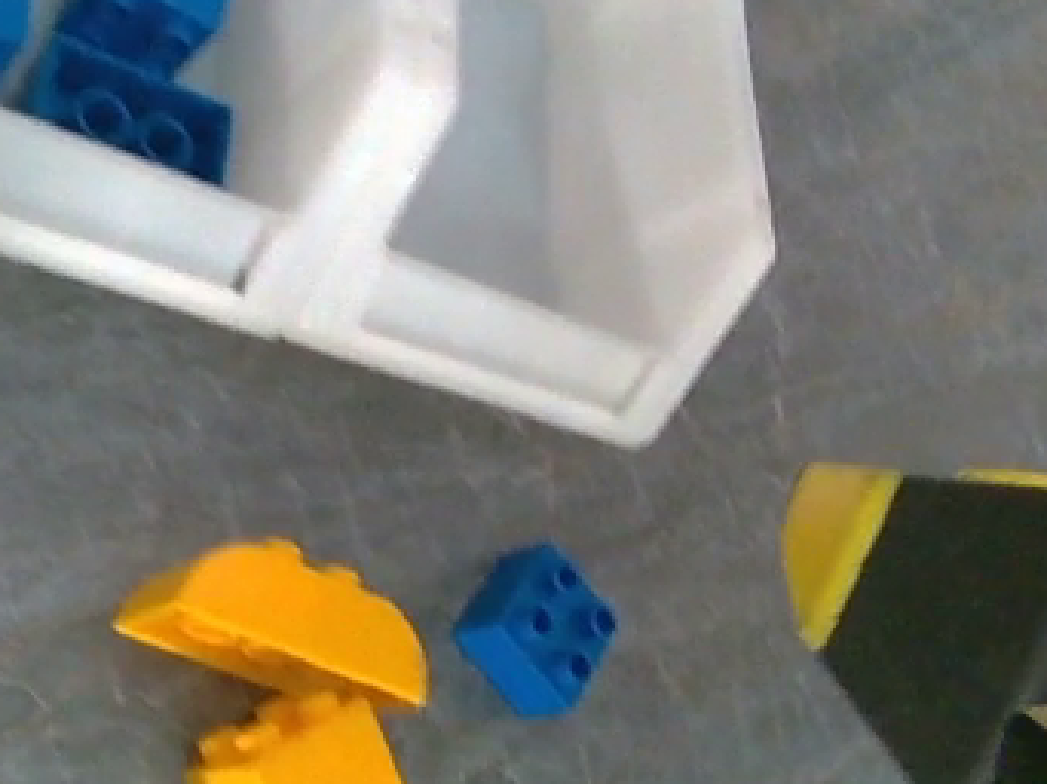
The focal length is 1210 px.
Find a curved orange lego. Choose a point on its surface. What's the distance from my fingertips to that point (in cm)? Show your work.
Where the fingertips would meet: at (395, 776), depth ≈ 9.4 cm
Curved orange lego: at (249, 610), depth ≈ 24.8 cm
Forward = object depth - fingertip depth = 24.8 - 9.4 = 15.4 cm
Right of the fingertips ≈ -2.8 cm
Down from the fingertips ≈ 2.3 cm
Distance = √(forward² + right² + down²) = √(15.4² + (-2.8)² + 2.3²) = 15.8 cm
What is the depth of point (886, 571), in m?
0.20
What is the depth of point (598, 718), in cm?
33.6
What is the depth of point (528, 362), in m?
0.31
